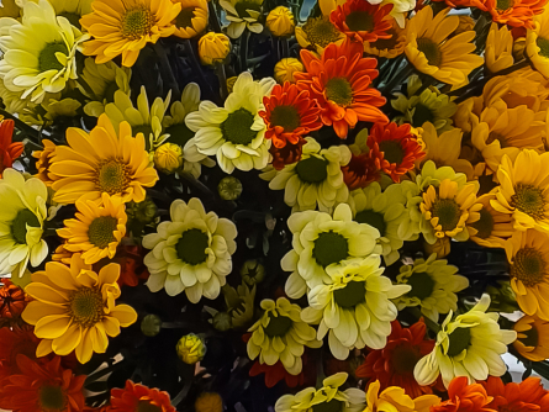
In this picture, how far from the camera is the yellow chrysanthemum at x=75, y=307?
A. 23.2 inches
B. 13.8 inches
A

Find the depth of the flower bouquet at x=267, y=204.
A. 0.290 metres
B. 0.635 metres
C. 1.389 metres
B

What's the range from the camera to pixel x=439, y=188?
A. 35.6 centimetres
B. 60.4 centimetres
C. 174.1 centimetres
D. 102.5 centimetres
B

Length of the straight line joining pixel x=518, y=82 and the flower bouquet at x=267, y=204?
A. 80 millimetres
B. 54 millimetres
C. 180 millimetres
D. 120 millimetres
D

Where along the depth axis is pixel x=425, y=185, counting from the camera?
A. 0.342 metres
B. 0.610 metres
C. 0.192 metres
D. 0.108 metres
B

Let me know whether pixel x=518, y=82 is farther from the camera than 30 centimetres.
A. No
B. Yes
B

